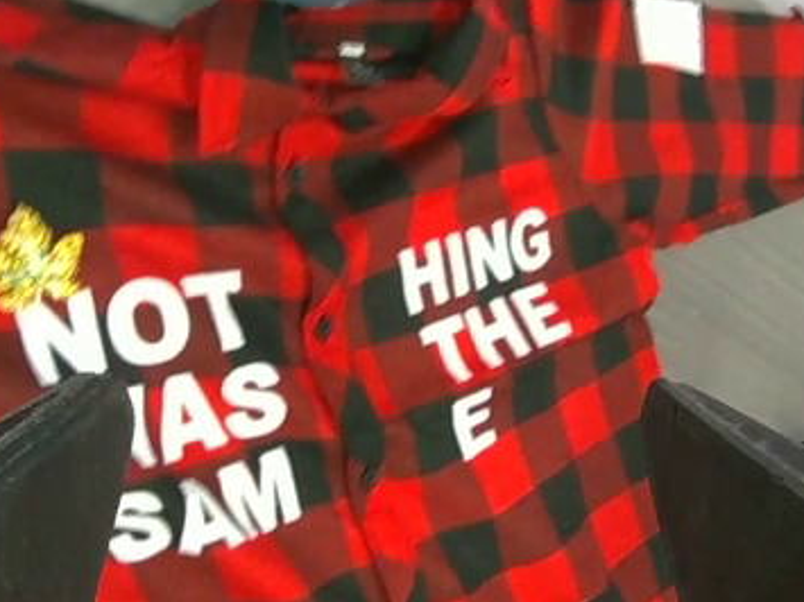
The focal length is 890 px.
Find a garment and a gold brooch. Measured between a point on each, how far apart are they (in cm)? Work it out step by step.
Garment: pixel (354, 234), depth ≈ 44.5 cm
Gold brooch: pixel (23, 268), depth ≈ 36.5 cm
Gap in the image plane ≈ 13.3 cm
Depth gap = 44.5 - 36.5 = 8.0 cm
Straight-line distance = √(gap in the image plane² + depth gap²) = √(13.3² + 8.0²) = 15.5 cm
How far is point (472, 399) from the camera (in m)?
0.49
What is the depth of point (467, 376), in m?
0.49
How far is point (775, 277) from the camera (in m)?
0.69
